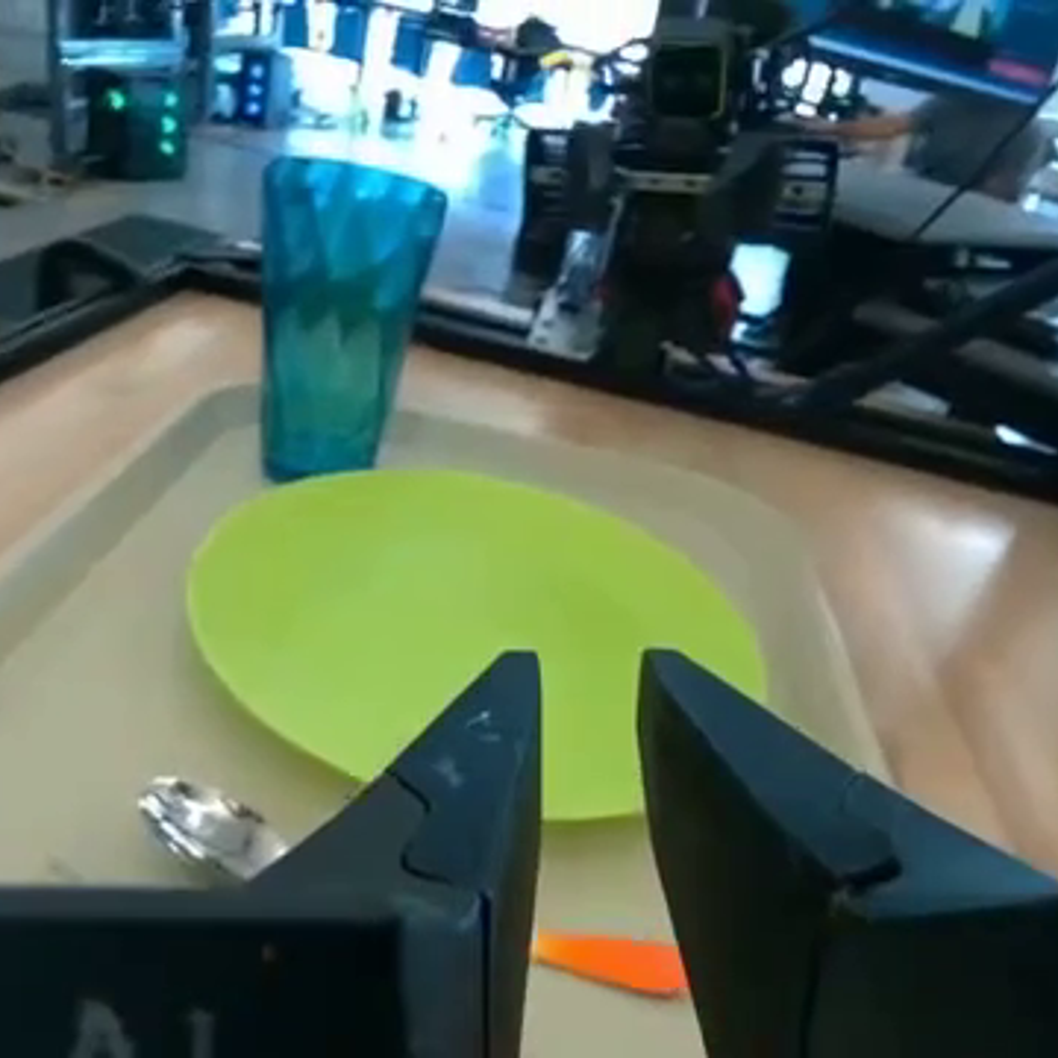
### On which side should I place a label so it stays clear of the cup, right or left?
Right

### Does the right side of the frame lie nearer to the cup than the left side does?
No

